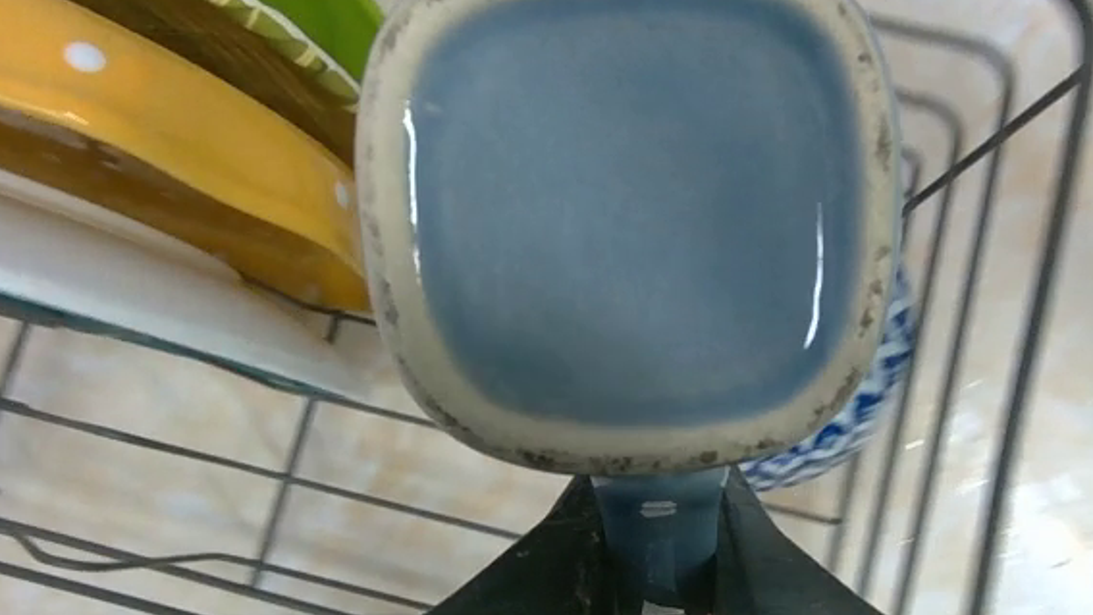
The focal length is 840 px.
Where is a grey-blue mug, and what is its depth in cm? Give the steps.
Location: (627, 199)
Endpoints: (367, 268), (893, 268)
Apparent span = 893 - 367 = 526 px
True span: about 4.5 cm
Depth = focal length * true span / apparent span = 840 * 4.5 / 526 = 7.2 cm
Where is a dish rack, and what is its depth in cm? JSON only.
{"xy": [1036, 295], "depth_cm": 32.2}
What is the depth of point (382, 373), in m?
0.315
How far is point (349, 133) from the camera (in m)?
0.216
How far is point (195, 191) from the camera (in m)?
0.169
